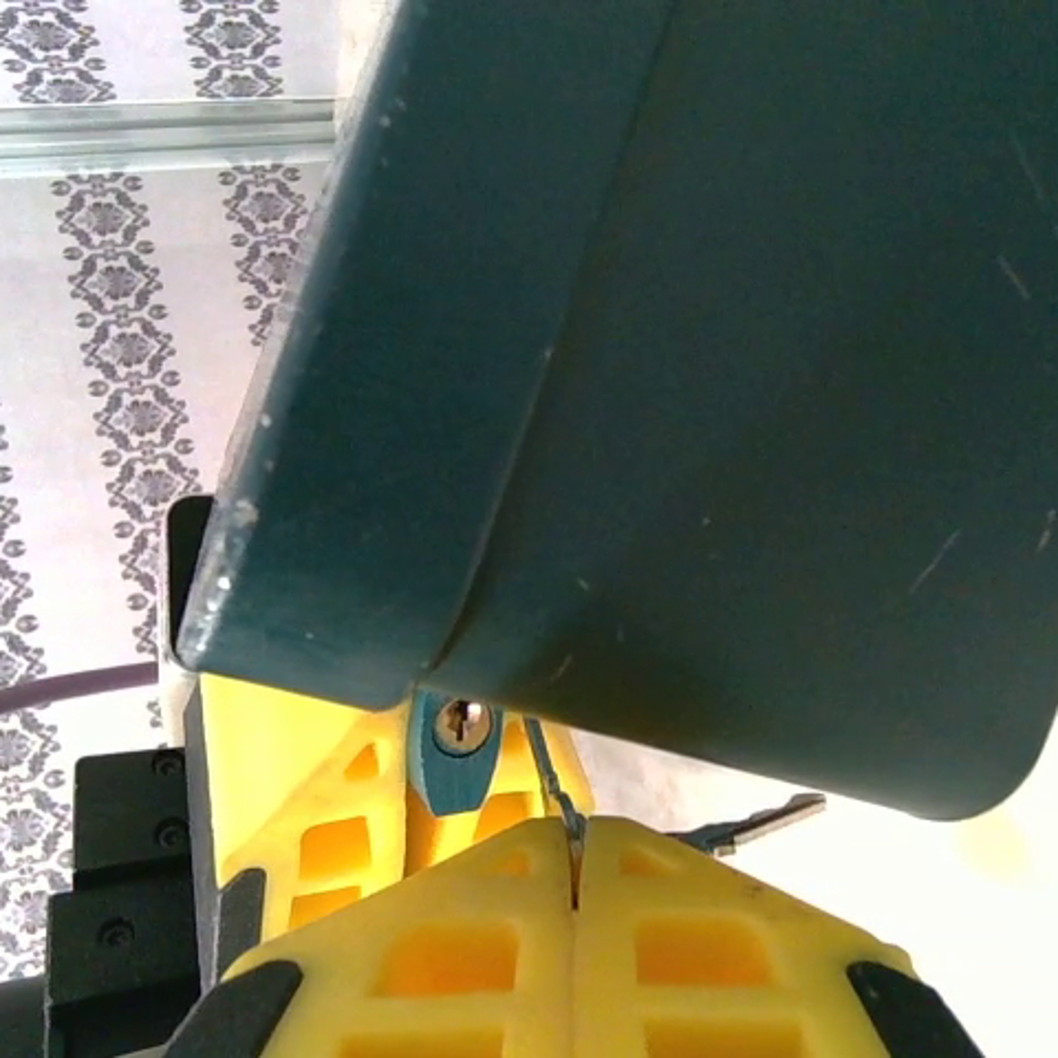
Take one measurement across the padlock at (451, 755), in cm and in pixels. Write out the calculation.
Actual size ≈ 1.2 cm
Endpoints: (409, 752), (497, 760)
Size in pixels = √((497 − 409)² + (760 − 752)²) = 88 px
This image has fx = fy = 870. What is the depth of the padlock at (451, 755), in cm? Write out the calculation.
Depth = focal length × actual size / size in pixels = 870 × 1.2 / 88 = 11.9 cm
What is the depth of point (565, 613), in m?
0.06
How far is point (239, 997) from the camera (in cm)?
6.0
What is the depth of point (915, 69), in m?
0.07
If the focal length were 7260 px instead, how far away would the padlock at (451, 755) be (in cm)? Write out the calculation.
Depth = focal length × actual size / size in pixels = 7260 × 1.2 / 88 = 99.0 cm
